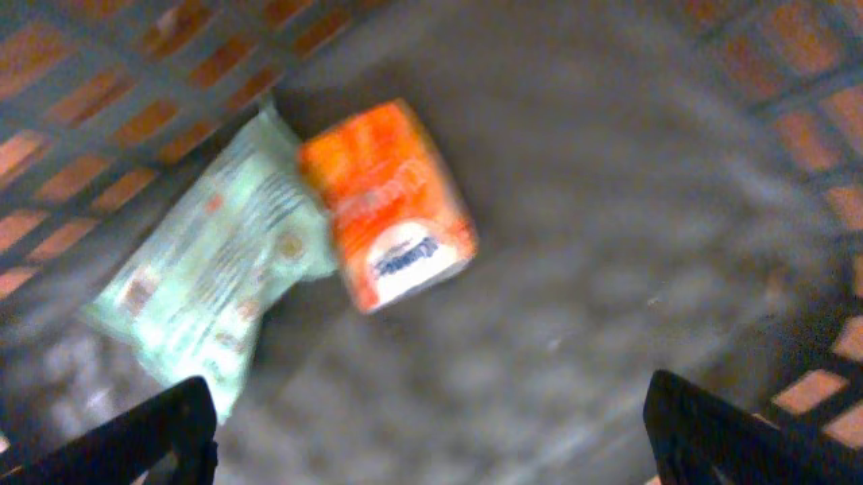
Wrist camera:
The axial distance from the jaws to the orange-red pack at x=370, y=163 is 10.1cm.
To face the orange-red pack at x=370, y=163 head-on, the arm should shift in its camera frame up.
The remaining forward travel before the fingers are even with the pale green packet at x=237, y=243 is 8.1cm.
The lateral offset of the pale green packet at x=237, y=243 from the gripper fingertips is 7.5cm to the left.
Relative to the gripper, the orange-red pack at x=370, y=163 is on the left.
